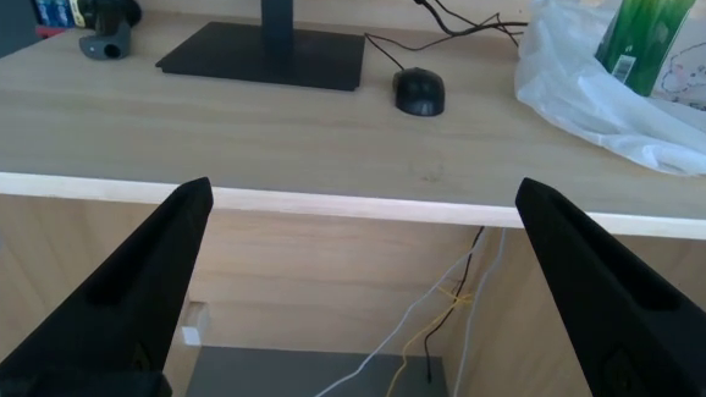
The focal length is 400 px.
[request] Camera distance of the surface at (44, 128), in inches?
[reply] about 12.1 in
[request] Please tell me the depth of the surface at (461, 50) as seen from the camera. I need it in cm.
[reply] about 57.7 cm
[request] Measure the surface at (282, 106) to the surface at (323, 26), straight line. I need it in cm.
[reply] about 30.8 cm
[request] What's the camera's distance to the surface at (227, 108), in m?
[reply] about 0.364 m
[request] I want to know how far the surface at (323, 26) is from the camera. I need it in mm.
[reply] about 624 mm
